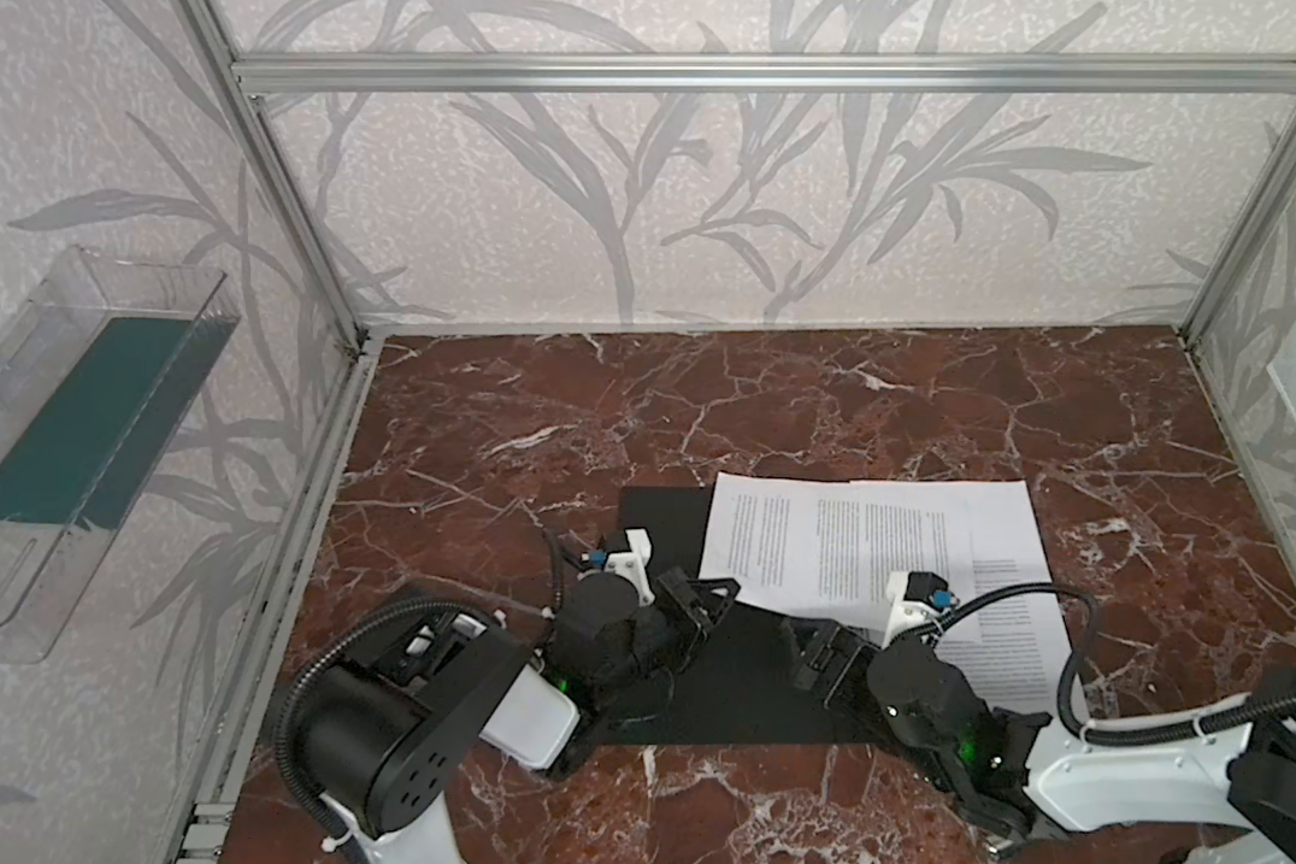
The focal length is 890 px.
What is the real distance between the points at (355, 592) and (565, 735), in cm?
41.5
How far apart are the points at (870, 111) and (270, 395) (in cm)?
80.0
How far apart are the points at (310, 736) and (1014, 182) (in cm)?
96.9
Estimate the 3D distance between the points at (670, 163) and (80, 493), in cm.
69.9
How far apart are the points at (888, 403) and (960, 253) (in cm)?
22.6
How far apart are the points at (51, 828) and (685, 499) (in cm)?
65.1
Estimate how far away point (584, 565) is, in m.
0.874
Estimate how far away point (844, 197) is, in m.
1.125
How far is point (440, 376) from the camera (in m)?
1.188
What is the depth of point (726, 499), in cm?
105.3
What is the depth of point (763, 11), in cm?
94.0
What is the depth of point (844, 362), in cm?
120.6
